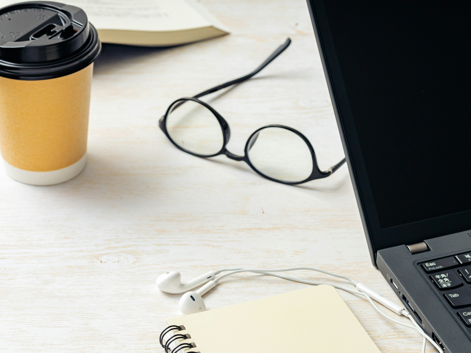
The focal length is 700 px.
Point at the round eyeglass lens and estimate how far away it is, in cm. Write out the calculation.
Position in the image: (280, 155)
Edges: (250, 139), (312, 170)
Span in pixels = √((312 − 250)² + (170 − 139)²) = 69 px
True span ≈ 5.2 cm
Distance = focal length × true span / span in pixels = 700 × 5.2 / 69 = 52.8 cm
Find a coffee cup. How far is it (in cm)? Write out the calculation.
Position in the image: (39, 87)
Edges: (32, 3), (45, 184)
Span in pixels = √((45 − 32)² + (184 − 3)²) = 181 px
True span ≈ 11.7 cm
Distance = focal length × true span / span in pixels = 700 × 11.7 / 181 = 45.2 cm
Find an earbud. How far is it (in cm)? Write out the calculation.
Position in the image: (177, 284)
Edges: (155, 283), (214, 278)
Span in pixels = √((214 − 155)² + (283 − 278)²) = 59 px
True span ≈ 3.6 cm
Distance = focal length × true span / span in pixels = 700 × 3.6 / 59 = 42.7 cm
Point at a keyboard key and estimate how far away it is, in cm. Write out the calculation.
Position in the image: (440, 264)
Edges: (422, 267), (459, 261)
Span in pixels = √((459 − 422)² + (267 − 261)²) = 37 px
True span ≈ 2.2 cm
Distance = focal length × true span / span in pixels = 700 × 2.2 / 37 = 41.6 cm
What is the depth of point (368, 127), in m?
0.436
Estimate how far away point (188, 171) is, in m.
0.521
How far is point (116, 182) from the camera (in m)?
0.505
